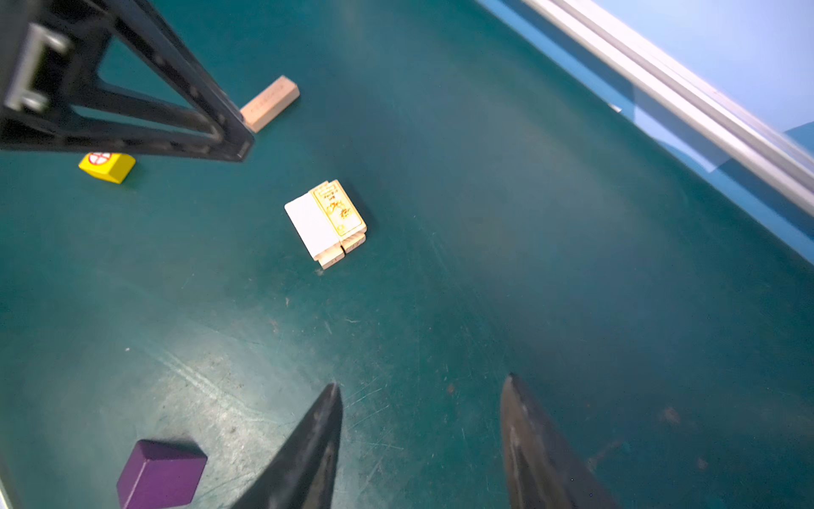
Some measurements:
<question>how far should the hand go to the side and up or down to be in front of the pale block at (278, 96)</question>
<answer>Left: 15.5 cm, up: 7.1 cm</answer>
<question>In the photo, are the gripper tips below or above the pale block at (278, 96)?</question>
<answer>Below</answer>
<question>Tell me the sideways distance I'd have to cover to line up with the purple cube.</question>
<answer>Left: 18.0 cm</answer>
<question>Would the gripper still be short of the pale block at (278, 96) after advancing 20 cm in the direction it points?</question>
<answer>Yes</answer>
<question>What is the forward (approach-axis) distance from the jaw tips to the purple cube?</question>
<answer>5.0 cm</answer>
